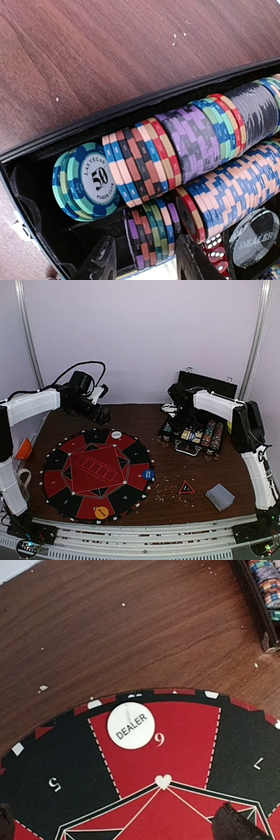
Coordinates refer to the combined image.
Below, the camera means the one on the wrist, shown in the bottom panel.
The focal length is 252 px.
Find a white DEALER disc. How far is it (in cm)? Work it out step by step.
Location: (132, 725)
Opposite edges: (107, 726), (155, 726)
Span in pixels = 155 - 107 = 48 px
Actual span ≈ 4.8 cm
Distance from the camera = focal length × actual span / span in pixels = 252 × 4.8 / 48 = 25.2 cm
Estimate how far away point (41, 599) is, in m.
0.303
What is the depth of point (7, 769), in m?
0.245
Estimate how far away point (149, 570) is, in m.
0.310
